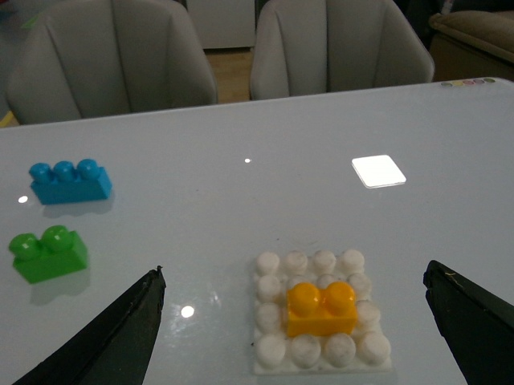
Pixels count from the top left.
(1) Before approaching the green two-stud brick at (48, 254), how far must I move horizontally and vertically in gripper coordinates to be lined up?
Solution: Shift 241 millimeters to the left and 163 millimeters down.
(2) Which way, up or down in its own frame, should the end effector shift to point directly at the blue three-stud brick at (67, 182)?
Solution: It's down.
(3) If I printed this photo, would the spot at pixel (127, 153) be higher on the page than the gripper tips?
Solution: Yes.
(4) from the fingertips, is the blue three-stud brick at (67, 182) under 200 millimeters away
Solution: No.
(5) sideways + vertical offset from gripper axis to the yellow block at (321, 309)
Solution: The alignment correction needed for the yellow block at (321, 309) in the gripper's frame is 50 millimeters to the right and 164 millimeters down.
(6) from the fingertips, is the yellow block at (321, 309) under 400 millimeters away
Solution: Yes.
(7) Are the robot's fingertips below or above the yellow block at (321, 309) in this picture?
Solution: The robot's fingertips appear above the yellow block at (321, 309) in the picture.
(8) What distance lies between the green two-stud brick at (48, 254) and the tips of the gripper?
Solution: It measures 352 millimeters.
